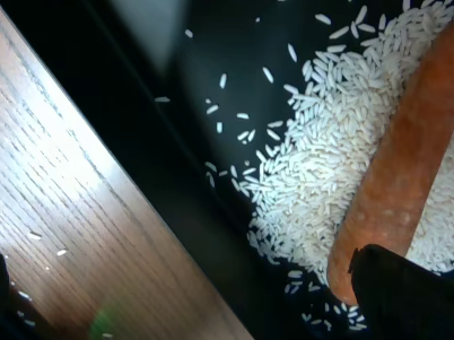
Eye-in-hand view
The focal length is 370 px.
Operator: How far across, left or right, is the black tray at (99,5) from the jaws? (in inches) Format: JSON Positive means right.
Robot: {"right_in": -1.2}
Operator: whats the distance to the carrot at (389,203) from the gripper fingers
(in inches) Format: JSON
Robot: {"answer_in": 3.8}
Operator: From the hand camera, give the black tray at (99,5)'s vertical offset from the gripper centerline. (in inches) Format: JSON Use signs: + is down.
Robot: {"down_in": -2.2}
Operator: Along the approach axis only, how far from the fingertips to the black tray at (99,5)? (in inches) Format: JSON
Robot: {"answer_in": 3.3}
